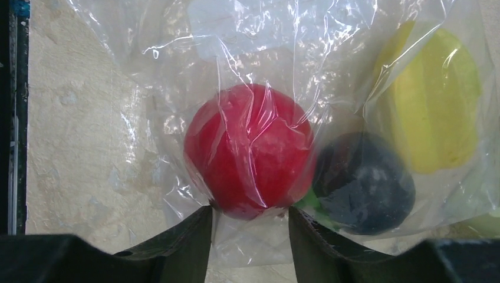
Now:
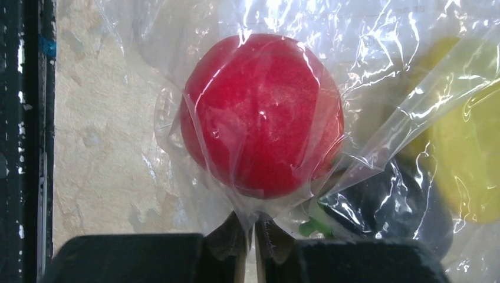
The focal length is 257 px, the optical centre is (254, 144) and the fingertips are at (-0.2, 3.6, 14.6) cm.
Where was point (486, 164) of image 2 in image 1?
[430, 122]
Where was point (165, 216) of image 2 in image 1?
[144, 174]
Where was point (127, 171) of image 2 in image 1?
[105, 130]
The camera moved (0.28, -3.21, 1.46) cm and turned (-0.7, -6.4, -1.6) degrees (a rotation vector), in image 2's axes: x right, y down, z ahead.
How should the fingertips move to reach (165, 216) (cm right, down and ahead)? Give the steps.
Match in image 1: (144, 174)
Lens distortion: small
With the camera's turn undone = (144, 174) rotated by (0.7, 6.4, 1.6) degrees = (176, 167)
Disparity in y = 167 - 216 = -49 px
Pixels from centre = 167 - 144 = 23 px
Depth = (focal length * move down - pixels from centre * move ahead) / disparity = (257 * (-3.21) - 23 * 1.46) / (-49) = (-824.97 - 33.58) / (-49) = -858.55 / (-49) = 17.5 cm
Right of the camera = (x - centre x) * depth / focal length = (165 - 254) * 17.5 / 257 = -6.1 cm
Down from the camera = (y - centre y) * depth / focal length = (216 - 144) * 17.5 / 257 = 4.9 cm
Offset = (right, down, depth) - fingertips = (-6.1, 4.9, 17.5) - (-0.2, 3.6, 14.6) = (-5.9, 1.3, 2.9) cm
Between the fingers? no
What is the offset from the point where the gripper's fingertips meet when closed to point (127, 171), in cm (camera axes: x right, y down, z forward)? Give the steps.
Match in image 1: (105, 130)
Lens distortion: small
With the camera's turn undone = (105, 130) rotated by (0.7, 6.4, 1.6) degrees = (142, 124)
Disparity in y = 124 - 171 = -47 px
Pixels from centre = 124 - 144 = -20 px
Depth = (focal length * move down - pixels from centre * move ahead) / disparity = (257 * (-3.21) - (-20) * 1.46) / (-47) = (-824.97 - (-29.2)) / (-47) = -795.77 / (-47) = 16.9 cm
Right of the camera ~ -8.5 cm
Down from the camera ~ 1.8 cm
Offset = (right, down, depth) - fingertips = (-8.5, 1.8, 16.9) - (-0.2, 3.6, 14.6) = (-8.3, -1.8, 2.3) cm
Between the fingers? no
